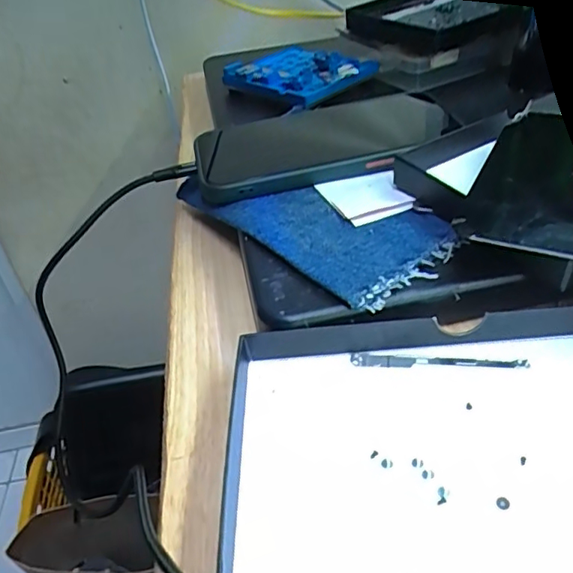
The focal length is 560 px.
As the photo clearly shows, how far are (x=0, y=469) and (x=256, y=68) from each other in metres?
1.040

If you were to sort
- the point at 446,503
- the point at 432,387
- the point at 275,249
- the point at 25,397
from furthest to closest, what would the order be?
1. the point at 25,397
2. the point at 275,249
3. the point at 432,387
4. the point at 446,503

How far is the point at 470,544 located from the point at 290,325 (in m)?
0.099

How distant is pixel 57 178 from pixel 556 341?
66.0cm

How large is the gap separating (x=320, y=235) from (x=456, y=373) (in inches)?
3.46

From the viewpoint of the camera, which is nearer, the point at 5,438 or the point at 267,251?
the point at 267,251

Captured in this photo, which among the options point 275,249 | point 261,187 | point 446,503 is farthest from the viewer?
point 261,187

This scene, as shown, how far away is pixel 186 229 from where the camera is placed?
1.057ft

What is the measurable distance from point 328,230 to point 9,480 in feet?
3.573

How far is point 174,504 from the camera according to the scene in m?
0.188

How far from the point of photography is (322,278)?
0.230 meters

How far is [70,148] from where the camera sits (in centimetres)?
73.8

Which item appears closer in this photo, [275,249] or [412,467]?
[412,467]

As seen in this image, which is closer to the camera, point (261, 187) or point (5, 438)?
point (261, 187)

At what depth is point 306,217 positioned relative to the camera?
26.7 centimetres

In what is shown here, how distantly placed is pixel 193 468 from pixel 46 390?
0.939 m

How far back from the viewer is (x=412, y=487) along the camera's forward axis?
18.2cm

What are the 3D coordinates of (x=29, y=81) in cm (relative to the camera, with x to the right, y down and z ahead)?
(-25.1, -20.1, 54.4)

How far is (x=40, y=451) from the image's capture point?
83.1cm

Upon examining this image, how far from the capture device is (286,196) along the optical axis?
0.286 meters

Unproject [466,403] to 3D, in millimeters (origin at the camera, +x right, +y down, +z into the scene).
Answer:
(66, 43, 203)

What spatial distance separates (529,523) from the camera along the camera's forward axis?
0.167 m

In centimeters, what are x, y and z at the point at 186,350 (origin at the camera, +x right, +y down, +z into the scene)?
(-4.4, 2.8, 24.4)
